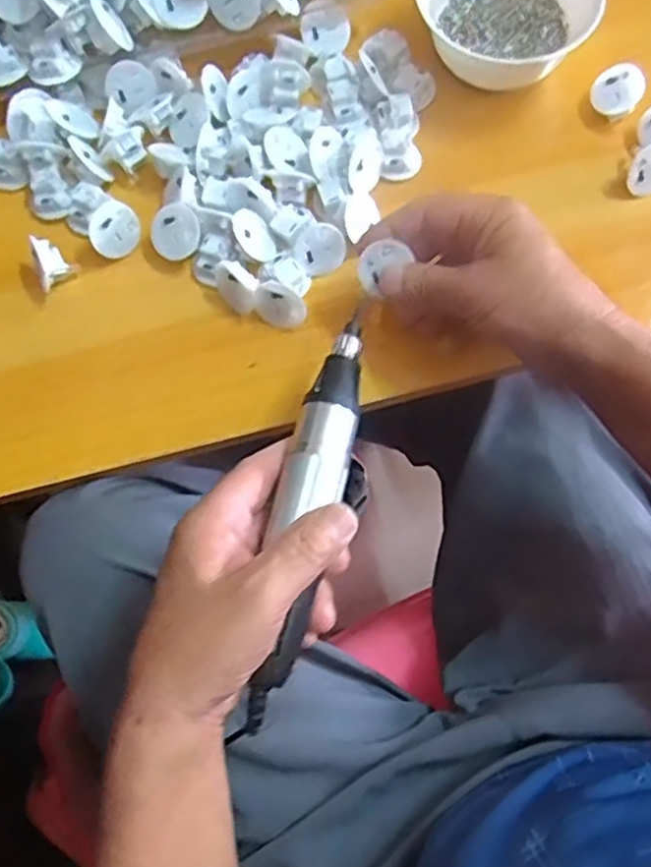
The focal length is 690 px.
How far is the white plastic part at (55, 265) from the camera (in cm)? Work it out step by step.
Endpoints: (29, 236), (61, 283)
Actual size ≈ 3.5 cm
Size in pixels = √((61 - 29)² + (283 - 236)²) = 57 px
Distance from the camera = focal length × actual size / size in pixels = 690 × 3.5 / 57 = 42.4 cm
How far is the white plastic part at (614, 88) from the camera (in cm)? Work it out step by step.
Endpoints: (617, 63), (617, 120)
Actual size ≈ 3.8 cm
Size in pixels = 120 - 63 = 57 px
Distance from the camera = focal length × actual size / size in pixels = 690 × 3.8 / 57 = 46.0 cm
